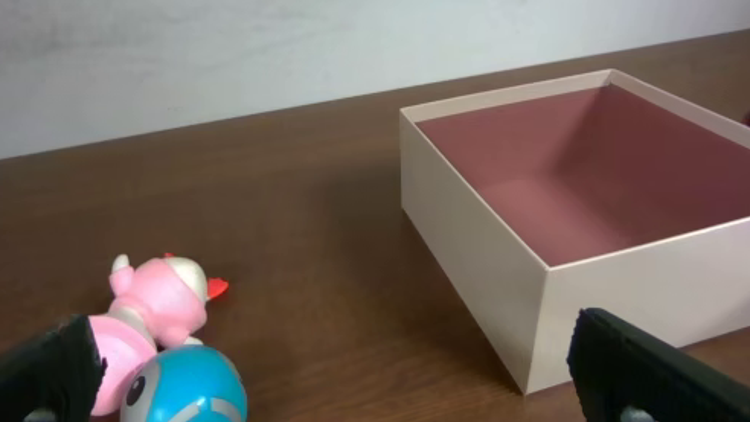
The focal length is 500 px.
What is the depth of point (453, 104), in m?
0.400
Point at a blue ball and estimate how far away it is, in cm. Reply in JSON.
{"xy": [188, 398], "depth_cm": 22.1}
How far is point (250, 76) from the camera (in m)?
0.609
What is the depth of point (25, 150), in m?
0.587
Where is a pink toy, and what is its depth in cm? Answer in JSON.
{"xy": [148, 306], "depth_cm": 29.7}
